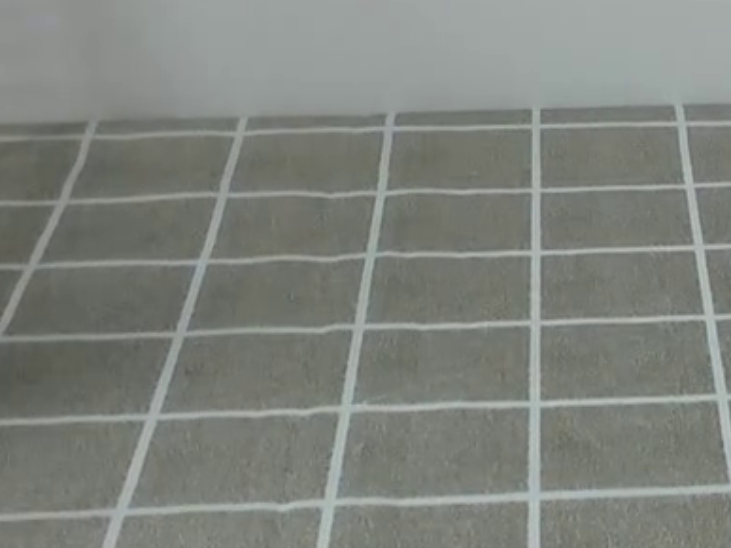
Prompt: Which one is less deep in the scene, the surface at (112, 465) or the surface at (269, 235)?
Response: the surface at (112, 465)

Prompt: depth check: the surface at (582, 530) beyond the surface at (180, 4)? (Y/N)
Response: N

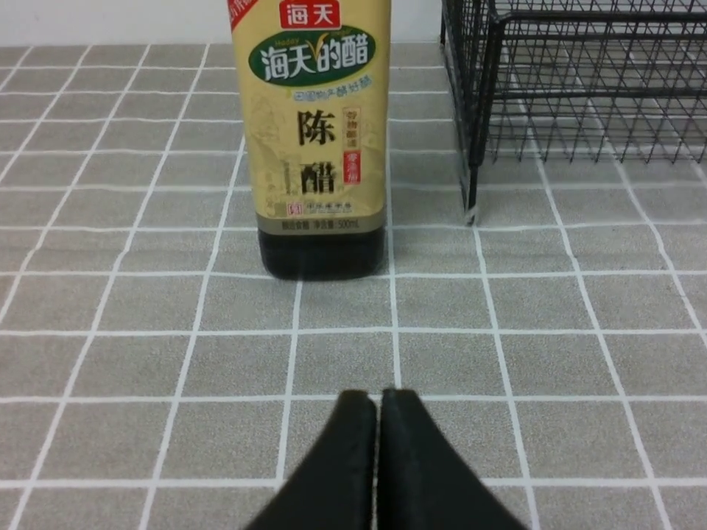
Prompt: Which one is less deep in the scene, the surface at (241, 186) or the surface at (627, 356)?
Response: the surface at (627, 356)

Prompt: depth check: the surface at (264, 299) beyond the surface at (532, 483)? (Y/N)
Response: Y

